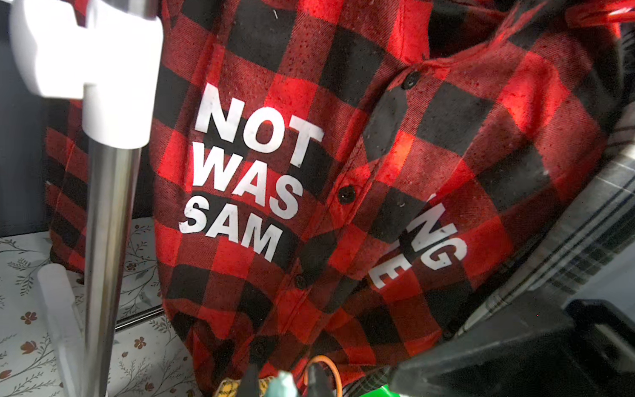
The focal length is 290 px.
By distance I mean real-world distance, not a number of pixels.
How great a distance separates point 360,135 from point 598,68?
14.8 cm

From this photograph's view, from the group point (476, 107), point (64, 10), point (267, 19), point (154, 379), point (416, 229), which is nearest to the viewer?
point (64, 10)

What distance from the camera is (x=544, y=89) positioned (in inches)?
8.25

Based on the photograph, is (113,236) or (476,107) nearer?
(113,236)

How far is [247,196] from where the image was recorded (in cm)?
25.6

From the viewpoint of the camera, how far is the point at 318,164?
238 mm

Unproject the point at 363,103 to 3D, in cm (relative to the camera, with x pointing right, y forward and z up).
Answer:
(3.0, 20.9, 6.1)

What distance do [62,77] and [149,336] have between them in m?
0.406

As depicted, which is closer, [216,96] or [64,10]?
[64,10]

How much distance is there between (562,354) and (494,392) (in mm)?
35

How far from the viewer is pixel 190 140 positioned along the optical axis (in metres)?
0.217

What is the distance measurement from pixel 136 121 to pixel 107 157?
22 mm

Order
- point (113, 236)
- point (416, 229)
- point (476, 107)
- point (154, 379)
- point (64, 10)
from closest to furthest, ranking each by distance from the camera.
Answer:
point (64, 10), point (113, 236), point (476, 107), point (416, 229), point (154, 379)

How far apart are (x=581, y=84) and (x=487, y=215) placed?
0.302ft

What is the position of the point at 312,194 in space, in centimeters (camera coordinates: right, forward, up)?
(-0.6, 24.5, 0.2)

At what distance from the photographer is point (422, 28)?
0.202 meters

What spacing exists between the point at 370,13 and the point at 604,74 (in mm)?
149

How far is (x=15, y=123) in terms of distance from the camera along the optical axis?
12.57 inches

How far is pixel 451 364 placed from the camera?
13.1 cm

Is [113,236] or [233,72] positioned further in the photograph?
[233,72]

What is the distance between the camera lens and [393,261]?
25.4 centimetres

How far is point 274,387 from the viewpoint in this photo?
0.077 m

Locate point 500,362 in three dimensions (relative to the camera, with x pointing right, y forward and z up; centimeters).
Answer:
(8.3, 14.0, -7.1)
